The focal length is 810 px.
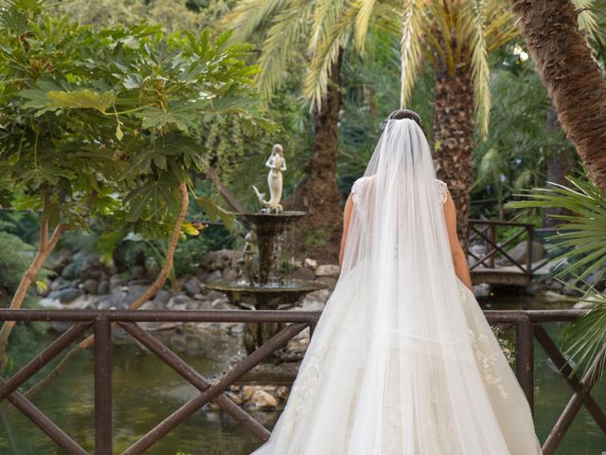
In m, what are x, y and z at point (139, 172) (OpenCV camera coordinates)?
(-0.80, -0.27, 3.96)

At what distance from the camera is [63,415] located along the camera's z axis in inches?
168

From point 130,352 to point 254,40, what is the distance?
17.6 feet

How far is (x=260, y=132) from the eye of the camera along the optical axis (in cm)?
1636

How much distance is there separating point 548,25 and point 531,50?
148 millimetres

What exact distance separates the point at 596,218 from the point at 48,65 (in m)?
2.77

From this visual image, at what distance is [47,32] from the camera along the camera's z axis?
3.98 metres

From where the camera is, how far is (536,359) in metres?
3.96

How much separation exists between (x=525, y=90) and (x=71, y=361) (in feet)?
51.0

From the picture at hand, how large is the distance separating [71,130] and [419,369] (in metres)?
2.36

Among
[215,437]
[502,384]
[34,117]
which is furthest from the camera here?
[215,437]

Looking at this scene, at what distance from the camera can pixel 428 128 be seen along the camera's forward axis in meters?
17.7

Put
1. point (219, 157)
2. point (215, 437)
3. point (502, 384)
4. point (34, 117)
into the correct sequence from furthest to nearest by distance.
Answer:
point (219, 157)
point (215, 437)
point (34, 117)
point (502, 384)

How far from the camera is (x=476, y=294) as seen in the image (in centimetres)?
1753

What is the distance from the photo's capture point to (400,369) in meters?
3.14

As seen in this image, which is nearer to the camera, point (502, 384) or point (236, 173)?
point (502, 384)

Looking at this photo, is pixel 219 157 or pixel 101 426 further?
pixel 219 157

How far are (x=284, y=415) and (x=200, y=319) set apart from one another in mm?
669

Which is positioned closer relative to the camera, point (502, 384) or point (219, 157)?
point (502, 384)

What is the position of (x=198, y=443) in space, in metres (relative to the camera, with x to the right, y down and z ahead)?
(-0.89, 1.83, 6.88)

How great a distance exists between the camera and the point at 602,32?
849cm

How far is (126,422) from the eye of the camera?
7469 millimetres

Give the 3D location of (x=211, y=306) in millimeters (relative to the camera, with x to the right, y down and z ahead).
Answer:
(-1683, 1456, 14938)
